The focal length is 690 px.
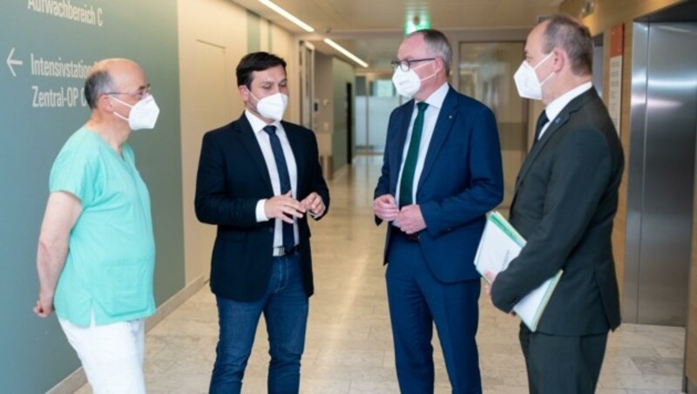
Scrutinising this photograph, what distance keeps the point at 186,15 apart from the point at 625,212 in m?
3.93

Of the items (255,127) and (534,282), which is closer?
(534,282)

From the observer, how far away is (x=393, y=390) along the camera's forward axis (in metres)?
3.89

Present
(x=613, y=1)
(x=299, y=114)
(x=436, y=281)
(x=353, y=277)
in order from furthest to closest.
(x=299, y=114) → (x=353, y=277) → (x=613, y=1) → (x=436, y=281)

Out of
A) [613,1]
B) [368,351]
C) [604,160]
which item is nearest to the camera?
[604,160]

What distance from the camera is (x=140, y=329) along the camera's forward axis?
248 cm

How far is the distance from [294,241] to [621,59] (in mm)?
3352

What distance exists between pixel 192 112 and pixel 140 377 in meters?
4.02

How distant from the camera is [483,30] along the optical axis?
10492 millimetres

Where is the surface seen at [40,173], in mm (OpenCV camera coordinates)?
(-1592, -124, 3564)

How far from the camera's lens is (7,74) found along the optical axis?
3232mm

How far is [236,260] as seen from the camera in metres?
2.80

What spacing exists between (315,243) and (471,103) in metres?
5.55

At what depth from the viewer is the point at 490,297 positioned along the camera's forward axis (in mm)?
2191

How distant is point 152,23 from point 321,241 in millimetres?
3871

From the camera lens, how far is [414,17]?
934 cm

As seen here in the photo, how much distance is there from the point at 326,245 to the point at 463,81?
405cm

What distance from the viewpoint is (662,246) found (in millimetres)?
5027

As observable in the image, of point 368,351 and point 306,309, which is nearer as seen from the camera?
point 306,309

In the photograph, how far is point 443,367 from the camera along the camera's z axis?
14.0 feet

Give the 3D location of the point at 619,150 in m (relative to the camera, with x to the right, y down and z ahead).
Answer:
(0.81, -0.14, 2.07)

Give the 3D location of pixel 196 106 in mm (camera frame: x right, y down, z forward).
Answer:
(-1372, -814, 6223)
